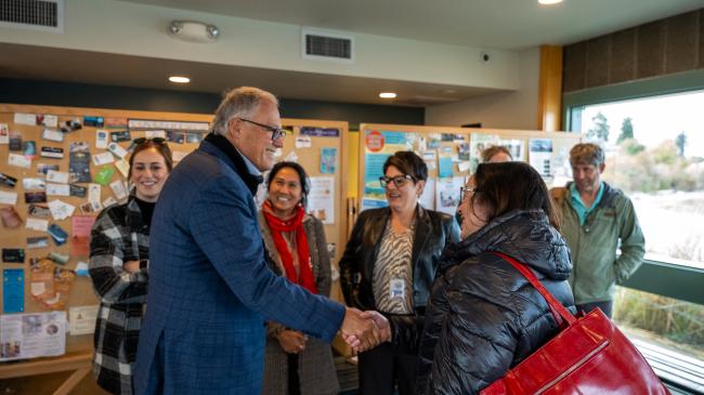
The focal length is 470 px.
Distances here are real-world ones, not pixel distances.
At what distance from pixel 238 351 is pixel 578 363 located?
915 mm

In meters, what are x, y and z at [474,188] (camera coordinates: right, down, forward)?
(0.34, -0.02, 1.31)

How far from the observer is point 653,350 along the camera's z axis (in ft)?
11.1

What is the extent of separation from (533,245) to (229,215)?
80cm

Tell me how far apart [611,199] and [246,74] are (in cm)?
293

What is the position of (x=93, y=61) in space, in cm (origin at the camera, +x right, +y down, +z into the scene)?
(-199, -105, 359)

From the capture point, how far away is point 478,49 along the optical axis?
4.46 meters

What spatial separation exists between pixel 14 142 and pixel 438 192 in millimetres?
2564

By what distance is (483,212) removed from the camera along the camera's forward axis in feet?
4.19

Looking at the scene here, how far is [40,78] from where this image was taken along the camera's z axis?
14.7 ft

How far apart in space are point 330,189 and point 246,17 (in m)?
1.59

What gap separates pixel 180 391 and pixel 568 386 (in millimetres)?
1037

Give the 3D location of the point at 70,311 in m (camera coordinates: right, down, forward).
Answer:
(-1.57, 0.64, 2.61)

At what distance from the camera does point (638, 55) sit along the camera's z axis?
3.65 meters

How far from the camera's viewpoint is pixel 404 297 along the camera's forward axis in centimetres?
215

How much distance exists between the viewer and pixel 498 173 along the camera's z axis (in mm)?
1276

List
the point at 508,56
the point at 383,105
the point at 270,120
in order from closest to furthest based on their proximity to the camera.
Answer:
the point at 270,120 < the point at 508,56 < the point at 383,105

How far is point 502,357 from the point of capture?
104 centimetres

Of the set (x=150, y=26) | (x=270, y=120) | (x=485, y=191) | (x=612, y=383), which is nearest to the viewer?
(x=612, y=383)

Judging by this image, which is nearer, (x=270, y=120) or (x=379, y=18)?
(x=270, y=120)

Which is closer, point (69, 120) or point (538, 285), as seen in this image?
point (538, 285)

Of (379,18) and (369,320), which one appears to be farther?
(379,18)

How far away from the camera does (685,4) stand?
3.18 m
